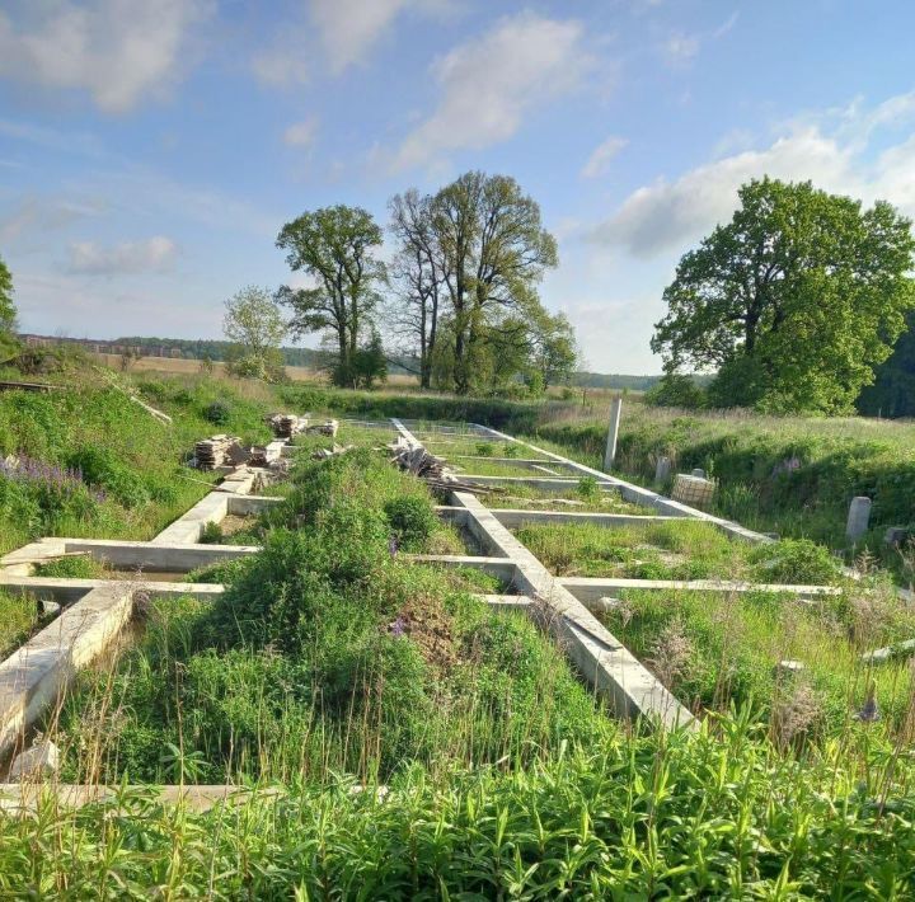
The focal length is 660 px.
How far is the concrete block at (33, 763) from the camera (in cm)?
281.6
